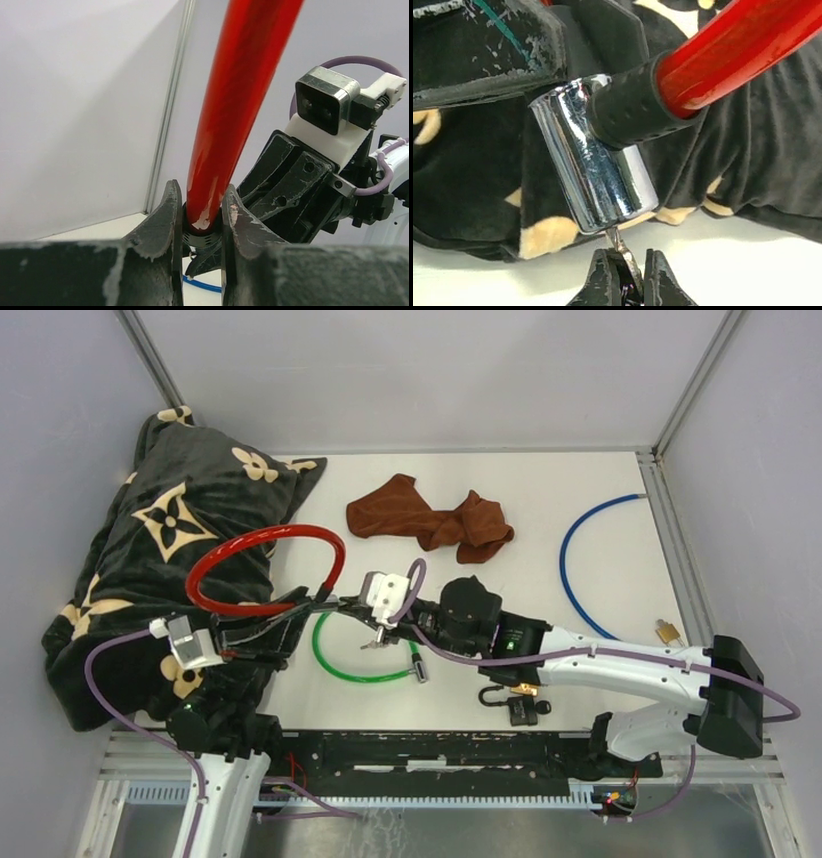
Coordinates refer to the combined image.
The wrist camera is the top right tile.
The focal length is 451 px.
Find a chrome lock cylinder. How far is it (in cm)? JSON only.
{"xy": [603, 166], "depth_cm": 12.0}
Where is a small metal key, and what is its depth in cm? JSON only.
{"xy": [620, 249], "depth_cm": 13.4}
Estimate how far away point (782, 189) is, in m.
0.550
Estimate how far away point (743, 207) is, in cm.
61.9
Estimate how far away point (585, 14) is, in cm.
12.5
